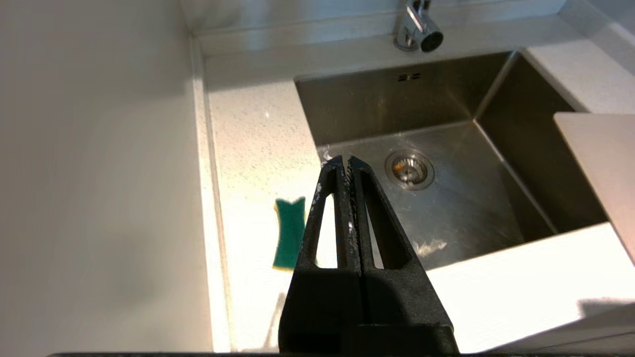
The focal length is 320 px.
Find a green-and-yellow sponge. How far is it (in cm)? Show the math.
Pixel: (289, 233)
Opposite edges: (288, 271), (289, 202)
Apparent size = √((289 − 288)² + (271 − 202)²) = 69 px
True size ≈ 9.1 cm
Depth = focal length × true size / apparent size = 320 × 9.1 / 69 = 42.2 cm
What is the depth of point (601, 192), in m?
0.495
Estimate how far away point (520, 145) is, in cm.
75.1
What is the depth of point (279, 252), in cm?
39.0
